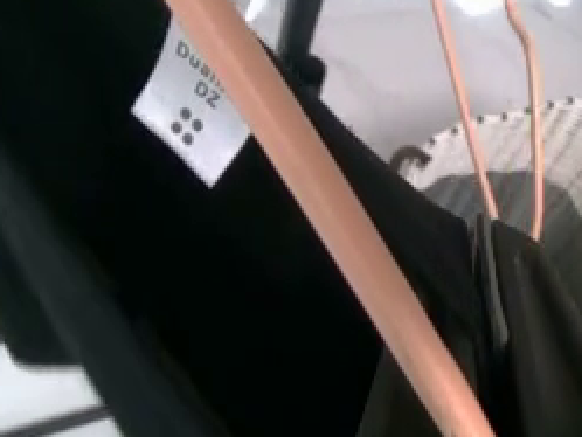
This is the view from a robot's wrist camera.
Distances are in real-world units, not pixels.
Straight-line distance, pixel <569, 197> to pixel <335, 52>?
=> ~0.54 metres
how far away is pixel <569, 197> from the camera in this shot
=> ~0.99 metres
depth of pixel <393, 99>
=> ~1.34 metres
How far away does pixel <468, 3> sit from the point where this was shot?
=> ~1.44 metres
